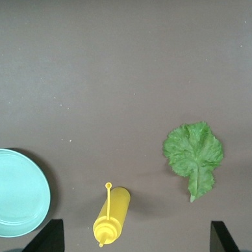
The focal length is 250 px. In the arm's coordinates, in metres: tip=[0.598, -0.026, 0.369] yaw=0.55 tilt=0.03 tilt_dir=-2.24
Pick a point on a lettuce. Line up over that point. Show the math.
Lettuce: at (193, 155)
Where the gripper would land: (154, 141)
Offset right in the picture: about 0.081 m
Offset up in the picture: about -0.026 m
Picture right, in the arm's axes = (cos(yaw), sin(yaw)) = (cos(0.55), sin(0.55)) = (0.853, 0.523)
Picture up, in the arm's axes = (-sin(yaw), cos(yaw)) = (-0.523, 0.853)
Move = offset right * picture right + offset up * picture up = 0.081 * (0.853, 0.523) + (-0.026) * (-0.523, 0.853) = (0.083, 0.020) m
New position = tip + move = (0.598, -0.026) + (0.083, 0.020) = (0.681, -0.006) m
Distance to move = sqrt(0.083^2 + 0.020^2) = 0.085 m
Lined up already (within 0.02 m)? 0.085 >= 0.02, so no
